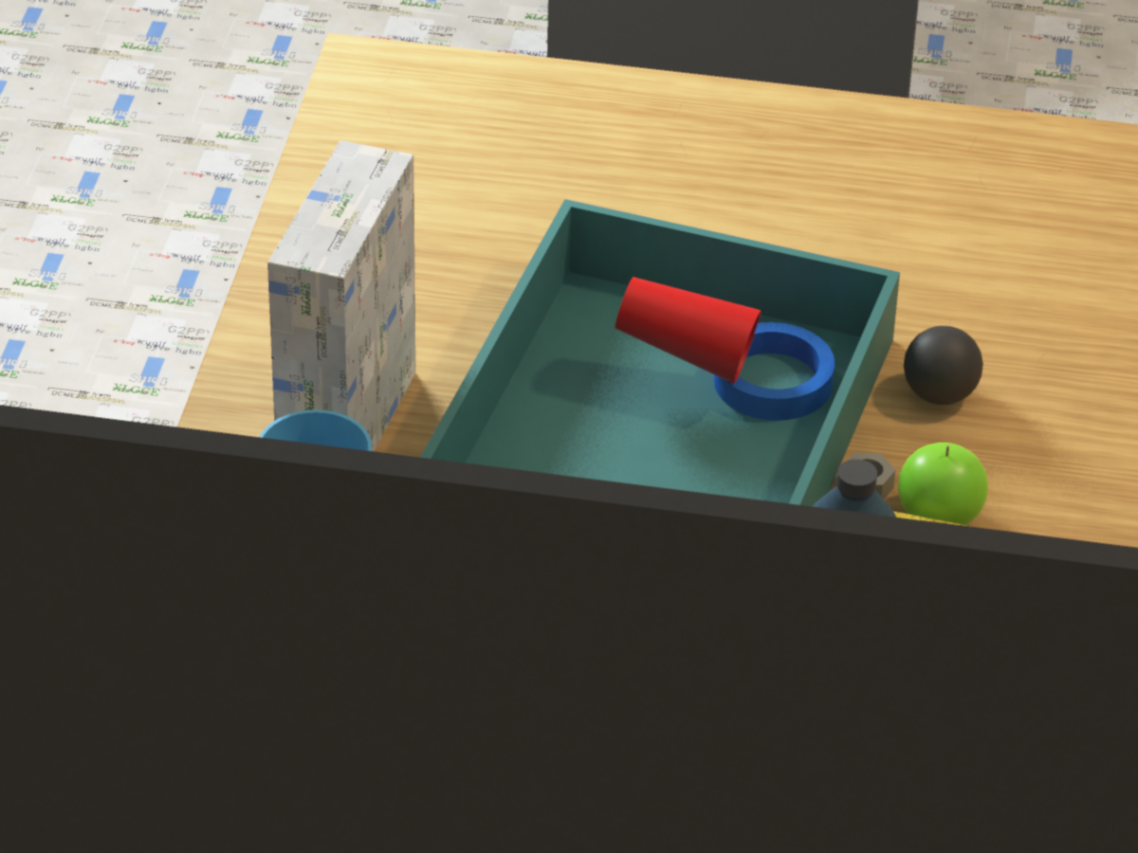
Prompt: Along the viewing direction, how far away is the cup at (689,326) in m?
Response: 2.99

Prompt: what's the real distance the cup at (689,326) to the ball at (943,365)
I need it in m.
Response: 0.21

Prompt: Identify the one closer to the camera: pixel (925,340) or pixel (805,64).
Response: pixel (925,340)

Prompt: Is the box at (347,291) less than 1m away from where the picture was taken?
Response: no

